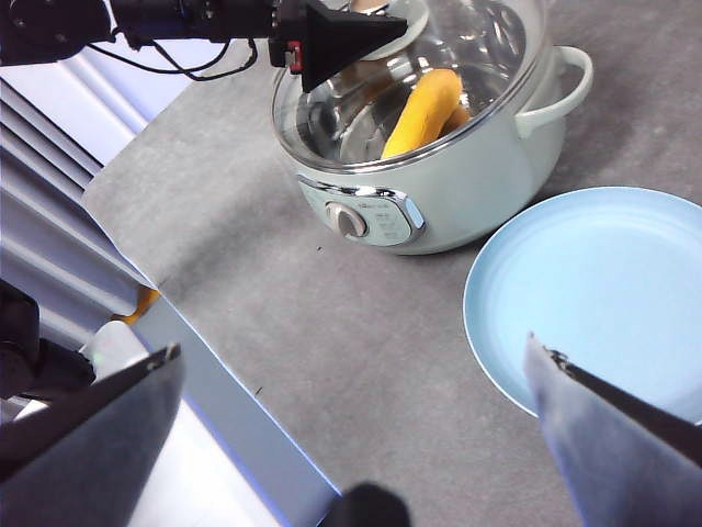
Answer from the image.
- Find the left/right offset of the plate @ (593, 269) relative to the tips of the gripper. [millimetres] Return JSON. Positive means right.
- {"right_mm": 183}
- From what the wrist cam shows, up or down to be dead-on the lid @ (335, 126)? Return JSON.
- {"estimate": "up"}
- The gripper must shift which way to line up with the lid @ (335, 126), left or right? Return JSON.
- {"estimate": "left"}
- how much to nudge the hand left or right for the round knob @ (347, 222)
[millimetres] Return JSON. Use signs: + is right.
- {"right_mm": -10}
